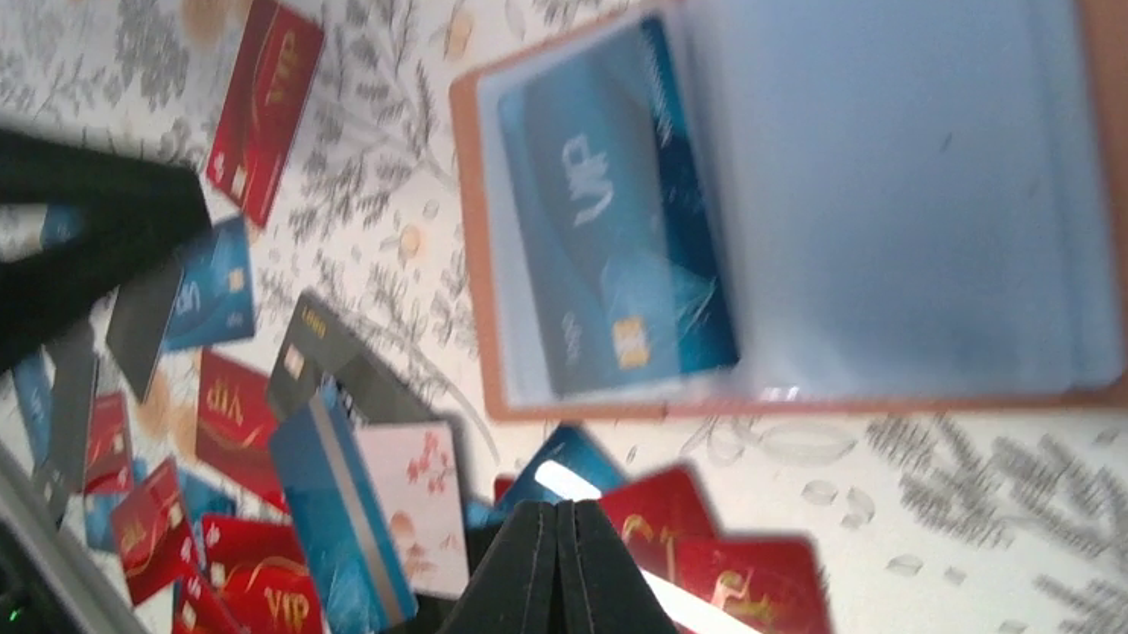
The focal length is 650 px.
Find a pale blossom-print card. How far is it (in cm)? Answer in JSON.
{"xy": [409, 455], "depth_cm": 21.6}
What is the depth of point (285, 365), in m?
0.26
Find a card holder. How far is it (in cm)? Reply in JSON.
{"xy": [902, 76], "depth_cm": 13.5}
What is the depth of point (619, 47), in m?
0.16
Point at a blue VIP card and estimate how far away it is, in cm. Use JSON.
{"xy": [212, 318], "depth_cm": 29.3}
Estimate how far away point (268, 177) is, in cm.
26.4
